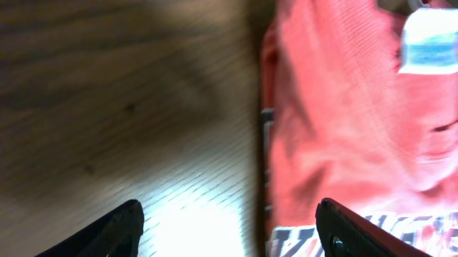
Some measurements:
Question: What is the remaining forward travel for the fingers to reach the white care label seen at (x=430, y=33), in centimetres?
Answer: 7.9 centimetres.

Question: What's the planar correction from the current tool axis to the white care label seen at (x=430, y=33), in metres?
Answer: Right: 0.121 metres, up: 0.063 metres.

